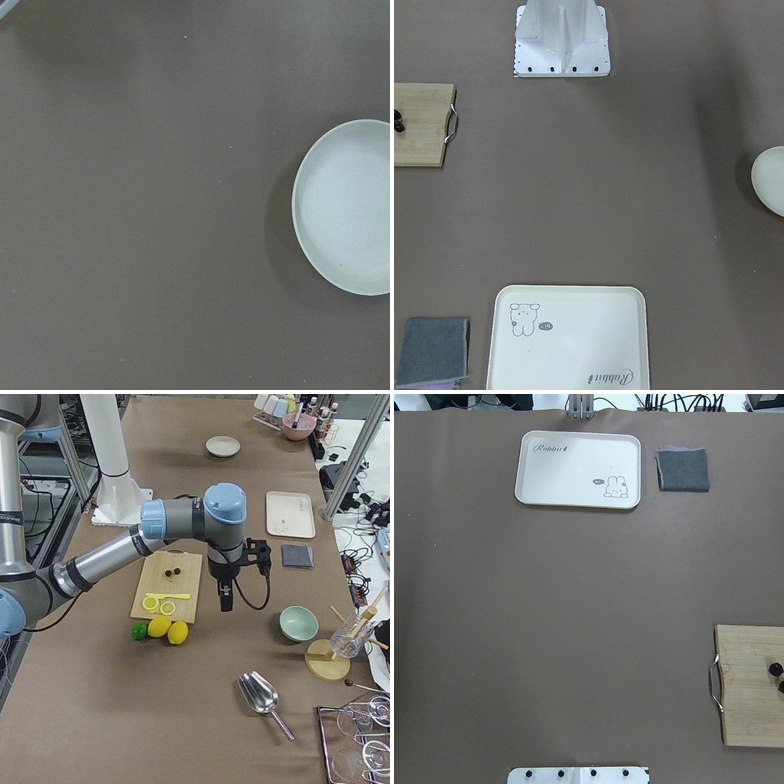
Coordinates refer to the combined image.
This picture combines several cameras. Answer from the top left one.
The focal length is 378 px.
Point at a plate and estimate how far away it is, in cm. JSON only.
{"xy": [368, 207], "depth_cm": 45.6}
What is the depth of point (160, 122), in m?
0.40
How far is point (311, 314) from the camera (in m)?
0.43
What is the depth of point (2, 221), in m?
0.35
